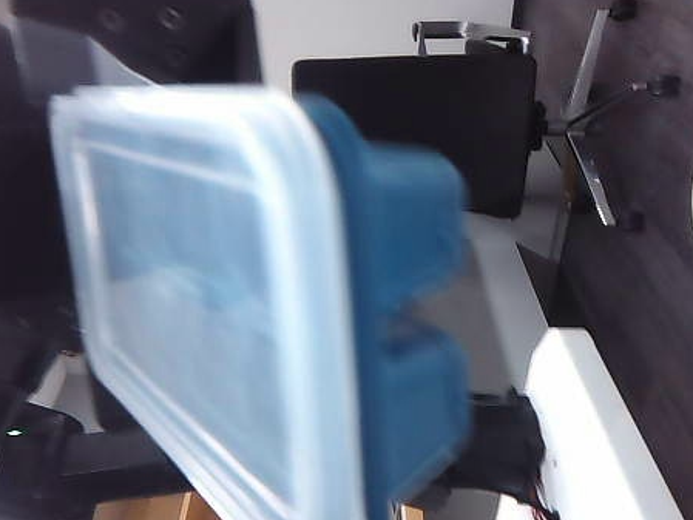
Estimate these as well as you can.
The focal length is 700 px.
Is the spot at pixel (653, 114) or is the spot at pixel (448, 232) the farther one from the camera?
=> the spot at pixel (653, 114)
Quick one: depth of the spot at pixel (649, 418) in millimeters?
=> 1714 millimeters
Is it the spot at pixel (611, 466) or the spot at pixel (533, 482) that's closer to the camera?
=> the spot at pixel (611, 466)
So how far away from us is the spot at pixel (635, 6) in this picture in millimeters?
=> 1757 millimeters
